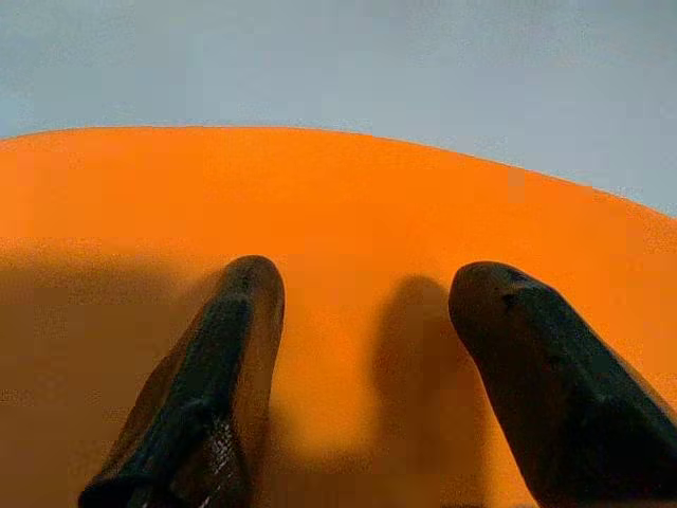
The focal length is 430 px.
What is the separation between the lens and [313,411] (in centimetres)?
9.3

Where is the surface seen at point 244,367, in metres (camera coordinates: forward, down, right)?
(0.066, 0.018, -0.014)

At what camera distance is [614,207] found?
14.0 cm

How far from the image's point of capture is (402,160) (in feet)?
0.461

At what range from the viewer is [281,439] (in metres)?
0.090

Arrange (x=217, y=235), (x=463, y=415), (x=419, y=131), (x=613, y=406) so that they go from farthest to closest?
1. (x=419, y=131)
2. (x=217, y=235)
3. (x=463, y=415)
4. (x=613, y=406)

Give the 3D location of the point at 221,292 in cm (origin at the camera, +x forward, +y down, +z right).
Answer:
(7.8, 0.8, -2.1)

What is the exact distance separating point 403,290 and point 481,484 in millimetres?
46

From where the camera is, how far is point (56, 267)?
0.356 feet

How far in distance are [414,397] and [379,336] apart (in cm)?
1.6

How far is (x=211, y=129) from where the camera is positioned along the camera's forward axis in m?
0.135

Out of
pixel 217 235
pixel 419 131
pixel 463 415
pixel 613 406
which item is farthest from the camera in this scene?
pixel 419 131

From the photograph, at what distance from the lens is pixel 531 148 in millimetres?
153

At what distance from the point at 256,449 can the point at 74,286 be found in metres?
0.068

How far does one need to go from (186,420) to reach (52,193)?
92 mm

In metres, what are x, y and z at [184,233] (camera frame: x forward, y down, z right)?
(0.117, -0.004, -0.042)

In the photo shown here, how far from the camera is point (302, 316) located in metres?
0.103

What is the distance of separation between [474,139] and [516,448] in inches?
4.34

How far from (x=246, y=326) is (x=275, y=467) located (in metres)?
0.035

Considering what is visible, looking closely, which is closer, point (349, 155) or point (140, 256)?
point (140, 256)

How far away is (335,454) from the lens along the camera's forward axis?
0.088 meters

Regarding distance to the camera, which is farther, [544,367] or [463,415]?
[463,415]

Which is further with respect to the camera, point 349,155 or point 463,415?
point 349,155
